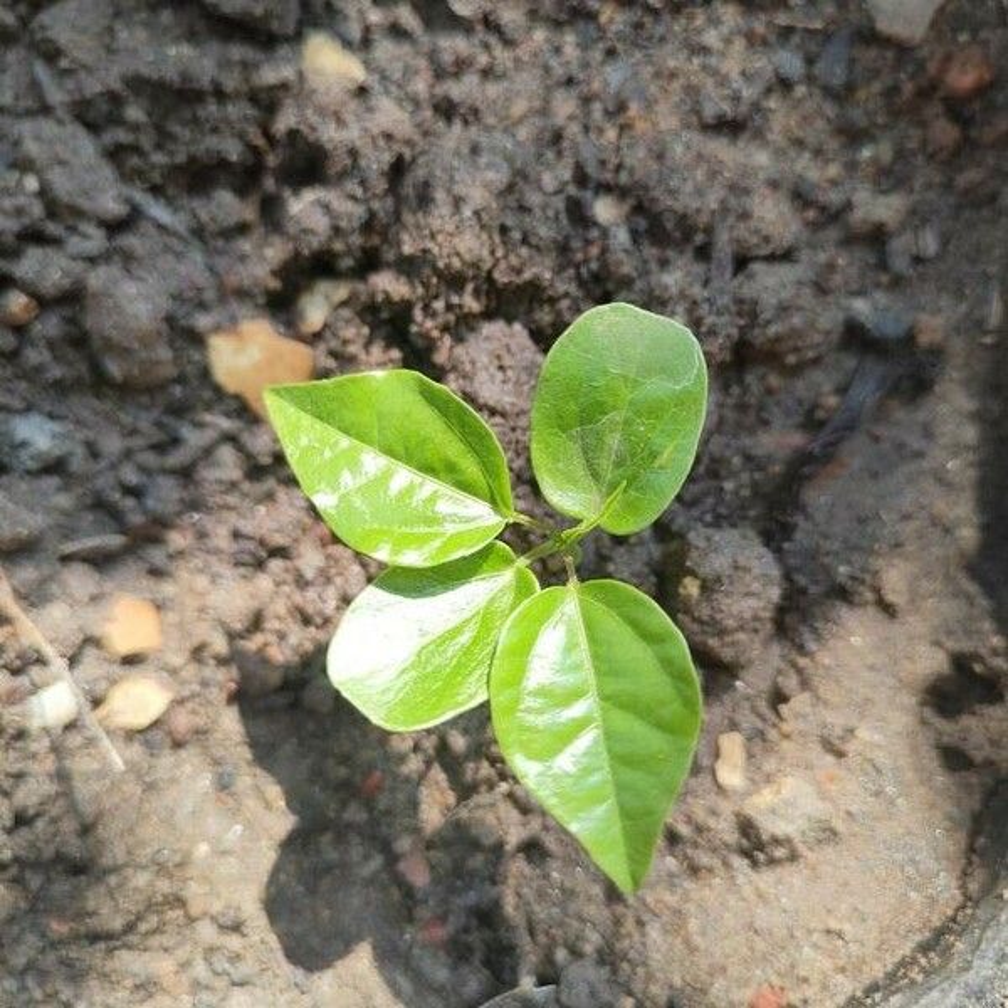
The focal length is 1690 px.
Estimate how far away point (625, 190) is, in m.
0.291
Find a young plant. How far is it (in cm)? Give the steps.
Location: (488, 597)
Edges: (422, 375), (629, 889)
Apparent size = sqrt((629 - 422)^2 + (889 - 375)^2) = 554 px
Physical size: about 8.3 cm
Depth = focal length * physical size / apparent size = 1690 * 8.3 / 554 = 25.3 cm
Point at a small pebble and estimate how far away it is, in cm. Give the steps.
Location: (94, 546)
Edges: (57, 553), (128, 541)
Apparent size = sqrt((128 - 57)^2 + (553 - 541)^2) = 72 px
Physical size: about 1.2 cm
Depth = focal length * physical size / apparent size = 1690 * 1.2 / 72 = 28.2 cm
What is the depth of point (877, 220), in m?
0.301
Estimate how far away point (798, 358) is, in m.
0.299
